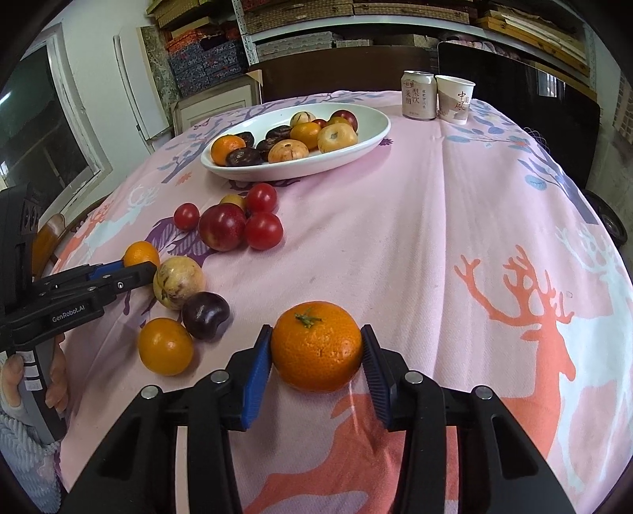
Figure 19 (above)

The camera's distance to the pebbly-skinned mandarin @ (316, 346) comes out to 9.9 cm.
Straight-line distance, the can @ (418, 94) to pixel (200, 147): 42.8 cm.
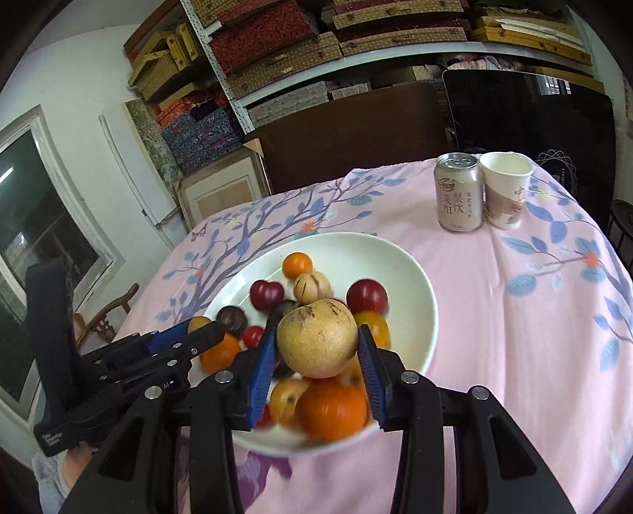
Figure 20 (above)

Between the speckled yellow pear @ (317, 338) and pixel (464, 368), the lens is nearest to the speckled yellow pear @ (317, 338).
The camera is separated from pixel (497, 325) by 17.2 cm.
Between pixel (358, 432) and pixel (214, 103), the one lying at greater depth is pixel (214, 103).
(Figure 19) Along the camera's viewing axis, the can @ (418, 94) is 30.6 cm out.
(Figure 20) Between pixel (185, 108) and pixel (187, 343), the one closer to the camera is pixel (187, 343).
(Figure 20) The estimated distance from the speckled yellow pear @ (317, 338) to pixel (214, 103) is 156.0 cm.
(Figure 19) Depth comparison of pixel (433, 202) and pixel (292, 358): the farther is pixel (433, 202).
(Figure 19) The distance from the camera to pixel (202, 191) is 27.8 cm.
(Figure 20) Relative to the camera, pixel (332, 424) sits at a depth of 12.3 cm.
